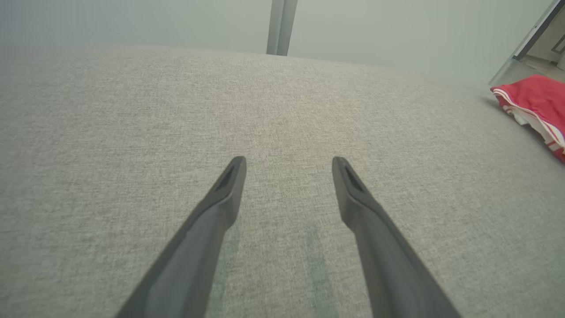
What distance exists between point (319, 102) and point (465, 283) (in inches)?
7.29

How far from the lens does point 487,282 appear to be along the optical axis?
0.430 feet

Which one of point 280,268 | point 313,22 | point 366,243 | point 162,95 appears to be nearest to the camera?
point 366,243

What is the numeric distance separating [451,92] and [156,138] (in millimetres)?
410

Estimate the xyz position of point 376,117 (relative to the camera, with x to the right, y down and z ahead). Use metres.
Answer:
(0.101, -0.039, 0.230)

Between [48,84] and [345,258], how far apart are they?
276mm

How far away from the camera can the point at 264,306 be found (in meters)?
0.103

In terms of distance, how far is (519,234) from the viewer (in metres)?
0.162

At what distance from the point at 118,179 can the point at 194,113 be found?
0.254ft

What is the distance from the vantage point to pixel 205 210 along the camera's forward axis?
0.076m

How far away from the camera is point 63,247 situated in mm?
101

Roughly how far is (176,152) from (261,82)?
5.05 inches

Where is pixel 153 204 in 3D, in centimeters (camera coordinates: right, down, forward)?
(-7.5, 2.9, 12.4)

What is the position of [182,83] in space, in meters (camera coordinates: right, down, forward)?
(-0.098, -0.070, 0.212)

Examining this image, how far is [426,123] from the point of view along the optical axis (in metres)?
0.244

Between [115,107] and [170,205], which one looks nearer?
[170,205]

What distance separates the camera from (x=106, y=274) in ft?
0.321

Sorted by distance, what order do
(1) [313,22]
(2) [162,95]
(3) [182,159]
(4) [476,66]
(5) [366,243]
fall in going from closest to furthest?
(5) [366,243] → (3) [182,159] → (2) [162,95] → (1) [313,22] → (4) [476,66]

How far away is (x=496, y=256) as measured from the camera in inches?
5.69

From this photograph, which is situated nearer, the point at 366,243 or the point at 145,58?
the point at 366,243

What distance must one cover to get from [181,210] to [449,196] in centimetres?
20.1

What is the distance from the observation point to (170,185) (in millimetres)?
134
